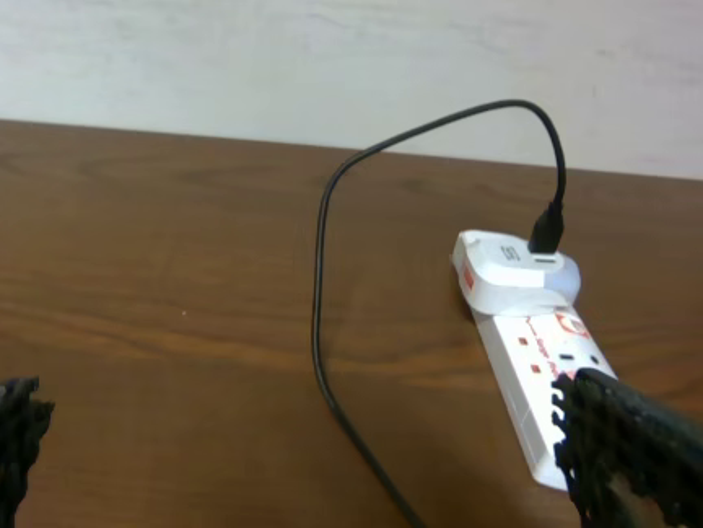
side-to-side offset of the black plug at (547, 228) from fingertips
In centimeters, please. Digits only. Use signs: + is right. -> 16.5
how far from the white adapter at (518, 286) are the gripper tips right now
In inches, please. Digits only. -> 10.6
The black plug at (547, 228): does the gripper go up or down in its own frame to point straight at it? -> down
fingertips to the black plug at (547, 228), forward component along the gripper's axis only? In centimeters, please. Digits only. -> 23.8
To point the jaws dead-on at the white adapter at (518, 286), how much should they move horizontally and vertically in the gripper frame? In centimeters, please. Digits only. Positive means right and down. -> (14.0, 9.3)
